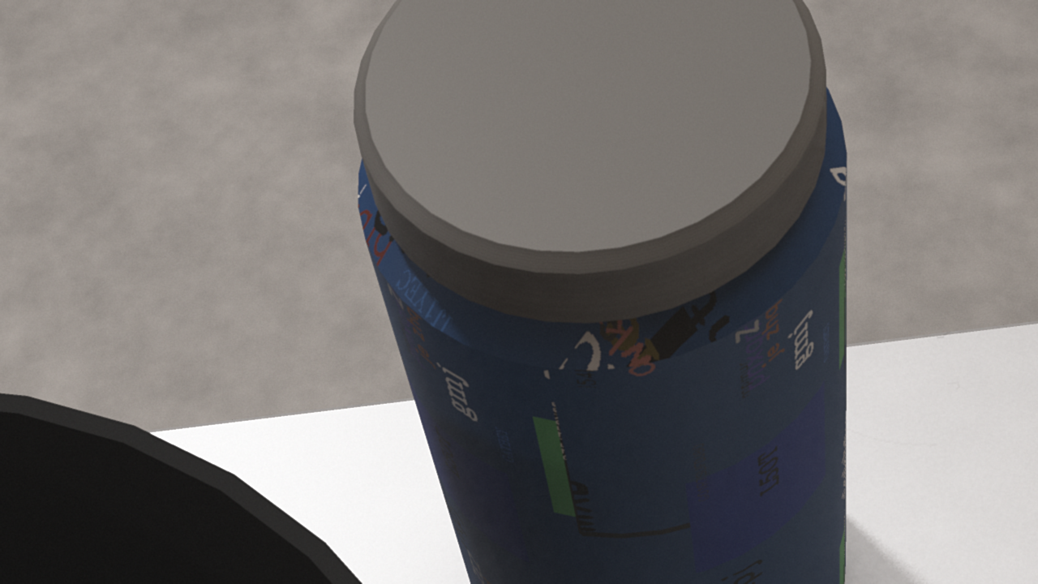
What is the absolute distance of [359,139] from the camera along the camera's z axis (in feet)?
0.93

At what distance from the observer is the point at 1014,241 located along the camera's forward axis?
1370 millimetres

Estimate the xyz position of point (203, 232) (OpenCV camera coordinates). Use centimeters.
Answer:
(-21.6, -4.1, 145.7)

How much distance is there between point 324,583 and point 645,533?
56 millimetres

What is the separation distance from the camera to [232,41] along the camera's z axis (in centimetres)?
155.7

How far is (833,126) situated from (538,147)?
0.05 m

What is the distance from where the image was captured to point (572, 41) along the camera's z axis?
0.942 ft

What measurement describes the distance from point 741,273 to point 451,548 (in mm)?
146

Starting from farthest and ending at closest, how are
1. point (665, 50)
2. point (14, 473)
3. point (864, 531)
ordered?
point (864, 531) > point (14, 473) > point (665, 50)

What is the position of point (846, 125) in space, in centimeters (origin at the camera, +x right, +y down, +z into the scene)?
(22.2, -11.3, 144.2)

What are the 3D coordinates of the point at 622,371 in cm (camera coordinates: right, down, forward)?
(1.4, 1.1, 28.1)

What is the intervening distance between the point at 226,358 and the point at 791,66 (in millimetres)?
1139

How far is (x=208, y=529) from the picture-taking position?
0.997ft

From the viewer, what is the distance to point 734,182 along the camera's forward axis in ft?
0.89

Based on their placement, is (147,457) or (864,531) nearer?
(147,457)

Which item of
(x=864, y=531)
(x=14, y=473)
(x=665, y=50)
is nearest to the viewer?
(x=665, y=50)

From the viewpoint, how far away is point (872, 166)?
4.655 feet

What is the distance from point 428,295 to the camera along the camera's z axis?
0.29 meters

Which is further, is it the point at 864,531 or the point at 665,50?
the point at 864,531

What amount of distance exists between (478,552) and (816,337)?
7.7 centimetres

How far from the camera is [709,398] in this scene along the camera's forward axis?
0.29 metres

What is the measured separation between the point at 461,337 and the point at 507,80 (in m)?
0.04
